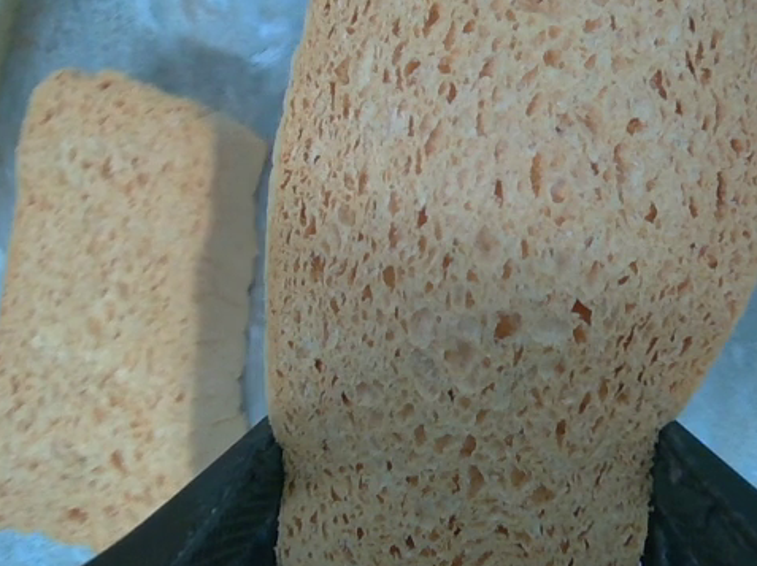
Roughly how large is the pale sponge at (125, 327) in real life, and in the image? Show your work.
True size ≈ 10.6 cm
Edge pixels: (89, 546), (164, 94)
Apparent size = √((164 - 89)² + (546 - 94)²) = 458 px
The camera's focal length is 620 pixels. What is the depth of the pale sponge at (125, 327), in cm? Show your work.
Depth = focal length × true size / apparent size = 620 × 10.6 / 458 = 14.3 cm
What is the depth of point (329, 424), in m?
0.078
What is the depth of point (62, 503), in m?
0.140
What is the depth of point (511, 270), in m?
0.073
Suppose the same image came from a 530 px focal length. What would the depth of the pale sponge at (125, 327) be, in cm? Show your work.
Depth = focal length × true size / apparent size = 530 × 10.6 / 458 = 12.3 cm
